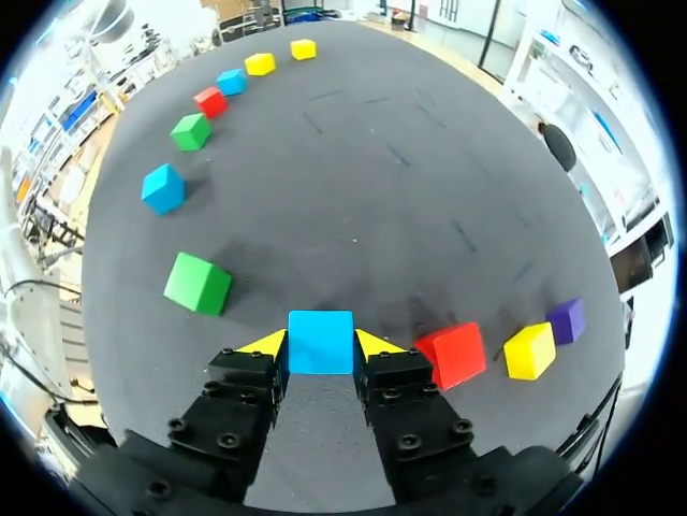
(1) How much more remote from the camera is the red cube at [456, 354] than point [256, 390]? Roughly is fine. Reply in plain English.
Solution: I'd say 3 centimetres.
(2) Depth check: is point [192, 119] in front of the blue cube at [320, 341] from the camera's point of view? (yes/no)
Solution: No
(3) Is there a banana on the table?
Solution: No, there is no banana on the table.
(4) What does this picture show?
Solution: A robot gripper holds a blue cube above a dark table with other coloured cubes on it, in a room with shelves and equipment.
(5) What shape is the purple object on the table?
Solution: It is a cube.
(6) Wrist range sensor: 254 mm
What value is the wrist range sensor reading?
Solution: The wrist range sensor reads 254 mm.
